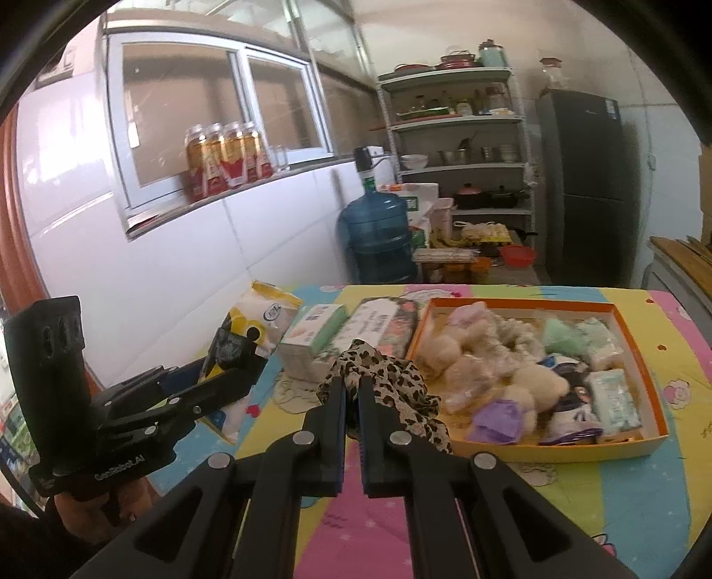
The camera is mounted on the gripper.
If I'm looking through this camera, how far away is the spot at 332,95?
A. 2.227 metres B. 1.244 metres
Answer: B
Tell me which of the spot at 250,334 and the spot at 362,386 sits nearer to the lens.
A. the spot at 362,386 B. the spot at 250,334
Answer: A
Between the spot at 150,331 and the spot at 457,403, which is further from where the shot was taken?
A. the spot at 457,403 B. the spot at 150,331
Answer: B
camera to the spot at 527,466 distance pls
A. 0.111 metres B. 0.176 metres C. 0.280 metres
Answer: B
